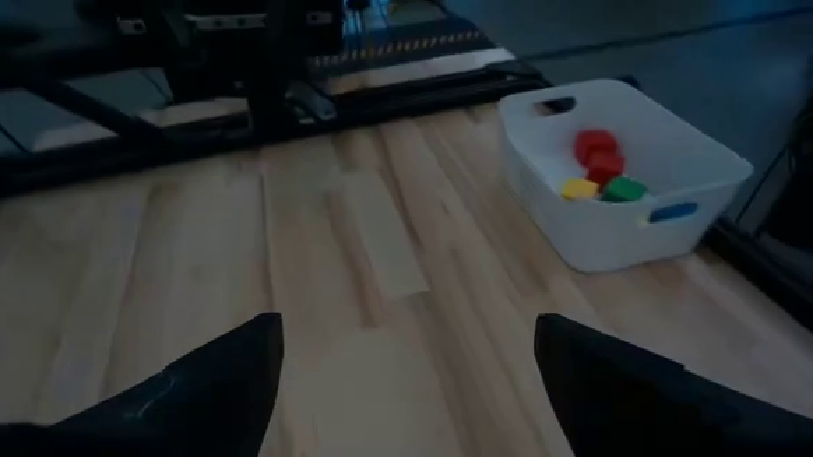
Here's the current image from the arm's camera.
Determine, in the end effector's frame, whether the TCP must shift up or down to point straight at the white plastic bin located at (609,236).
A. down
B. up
A
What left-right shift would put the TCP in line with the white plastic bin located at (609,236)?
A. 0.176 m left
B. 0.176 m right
B
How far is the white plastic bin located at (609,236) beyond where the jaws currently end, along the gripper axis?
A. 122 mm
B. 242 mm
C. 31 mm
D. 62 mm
B
